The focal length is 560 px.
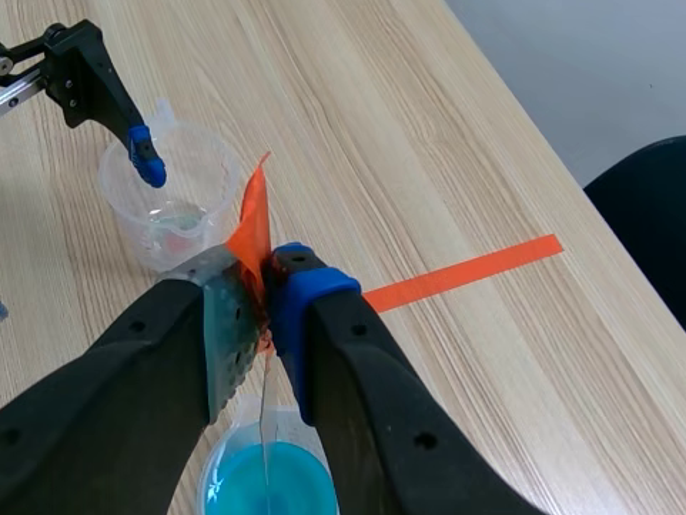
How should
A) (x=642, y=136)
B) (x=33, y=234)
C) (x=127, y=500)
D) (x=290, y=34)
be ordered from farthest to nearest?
1. (x=642, y=136)
2. (x=290, y=34)
3. (x=33, y=234)
4. (x=127, y=500)

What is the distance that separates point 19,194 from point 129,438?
439 mm

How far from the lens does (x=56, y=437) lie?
62 millimetres

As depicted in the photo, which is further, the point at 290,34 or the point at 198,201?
the point at 290,34

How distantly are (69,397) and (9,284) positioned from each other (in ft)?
1.31

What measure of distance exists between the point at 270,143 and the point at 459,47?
0.27m

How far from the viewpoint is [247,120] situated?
1.723 feet

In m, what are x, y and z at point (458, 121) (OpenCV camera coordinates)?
(0.118, -0.140, 0.580)

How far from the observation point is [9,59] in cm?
26.5

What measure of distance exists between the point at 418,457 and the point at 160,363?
0.04 m

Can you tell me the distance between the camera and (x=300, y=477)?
1.204 ft

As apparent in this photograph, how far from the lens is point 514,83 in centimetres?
103.3

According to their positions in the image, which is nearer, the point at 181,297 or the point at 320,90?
the point at 181,297

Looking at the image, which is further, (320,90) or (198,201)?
(320,90)

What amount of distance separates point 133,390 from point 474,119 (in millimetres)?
560

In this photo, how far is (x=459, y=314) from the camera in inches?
18.54

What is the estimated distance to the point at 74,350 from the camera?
0.39 metres

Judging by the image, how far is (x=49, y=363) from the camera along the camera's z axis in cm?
38.3

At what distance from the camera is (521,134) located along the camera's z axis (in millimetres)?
589

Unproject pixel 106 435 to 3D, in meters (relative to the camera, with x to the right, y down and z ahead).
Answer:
(-0.031, 0.023, 0.071)

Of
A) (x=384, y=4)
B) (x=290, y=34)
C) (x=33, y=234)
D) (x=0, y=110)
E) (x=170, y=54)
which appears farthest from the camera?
(x=384, y=4)

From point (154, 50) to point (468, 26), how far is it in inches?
23.92

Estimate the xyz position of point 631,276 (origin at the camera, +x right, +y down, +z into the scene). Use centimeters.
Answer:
(26.8, 1.7, 52.8)
